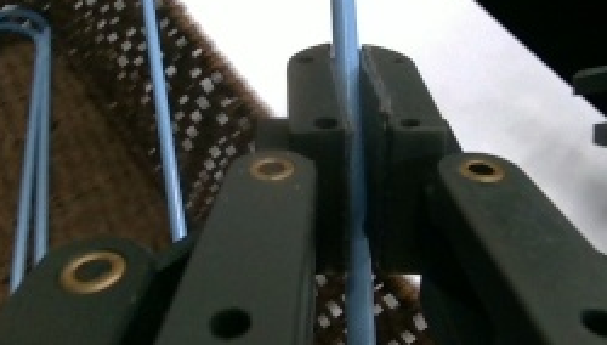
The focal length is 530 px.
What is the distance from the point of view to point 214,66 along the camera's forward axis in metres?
0.237

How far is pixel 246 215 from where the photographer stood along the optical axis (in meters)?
0.069

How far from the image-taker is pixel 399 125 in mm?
85

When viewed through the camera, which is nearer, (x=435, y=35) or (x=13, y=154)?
(x=13, y=154)

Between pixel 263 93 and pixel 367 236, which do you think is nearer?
pixel 367 236

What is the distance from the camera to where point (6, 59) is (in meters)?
0.330

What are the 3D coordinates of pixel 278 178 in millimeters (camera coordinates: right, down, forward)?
(-4, 1, 76)

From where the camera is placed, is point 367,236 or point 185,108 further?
point 185,108

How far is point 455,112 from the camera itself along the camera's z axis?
1.662 ft

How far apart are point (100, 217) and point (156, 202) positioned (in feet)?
0.107

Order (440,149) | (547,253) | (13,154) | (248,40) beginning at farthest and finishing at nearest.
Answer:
(248,40)
(13,154)
(440,149)
(547,253)

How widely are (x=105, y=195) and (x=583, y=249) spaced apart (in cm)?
28.3

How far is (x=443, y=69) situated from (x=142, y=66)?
35.3cm

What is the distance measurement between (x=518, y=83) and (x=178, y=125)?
0.451 metres

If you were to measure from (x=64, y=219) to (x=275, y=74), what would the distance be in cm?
21.0

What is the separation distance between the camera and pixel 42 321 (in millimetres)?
56

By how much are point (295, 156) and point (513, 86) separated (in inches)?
22.33

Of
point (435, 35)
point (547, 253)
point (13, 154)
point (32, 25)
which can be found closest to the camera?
point (547, 253)

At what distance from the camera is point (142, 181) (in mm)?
320

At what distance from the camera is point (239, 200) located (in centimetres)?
7.2

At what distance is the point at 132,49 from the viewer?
0.934ft

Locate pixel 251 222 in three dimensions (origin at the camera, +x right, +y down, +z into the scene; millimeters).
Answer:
(-7, 6, 67)

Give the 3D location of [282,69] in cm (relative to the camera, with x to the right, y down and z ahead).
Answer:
(-1.7, -8.7, 44.0)
